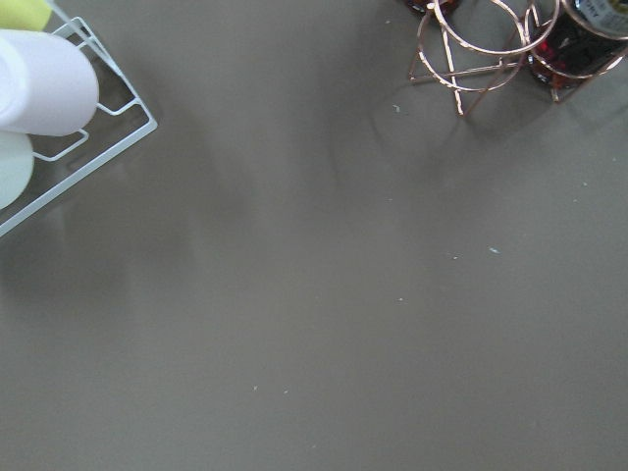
Give me the range from the camera to point column 39, row 431. (Unit: inches)
It's about 15.9 inches away.

Report the depth value at point column 601, row 309. (Unit: inches)
That's 15.7 inches.

Point column 385, row 225 closer than 22 inches to the lens? Answer yes or no.
yes

Under 9.6 inches from the camera, point column 486, row 317? Answer yes or no.
no

